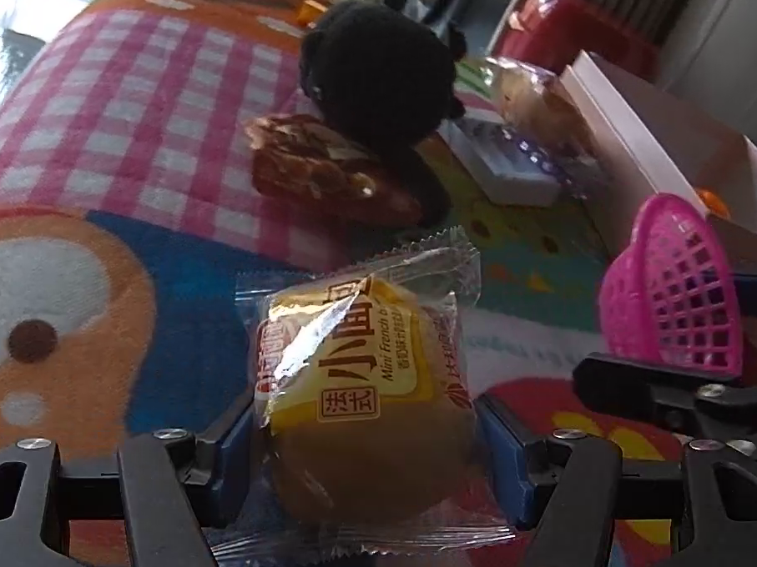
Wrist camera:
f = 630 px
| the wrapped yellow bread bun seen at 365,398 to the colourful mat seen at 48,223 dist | 149 mm |
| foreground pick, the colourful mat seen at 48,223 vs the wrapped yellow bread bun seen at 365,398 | the wrapped yellow bread bun |
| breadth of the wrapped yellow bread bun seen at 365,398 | 45 mm |
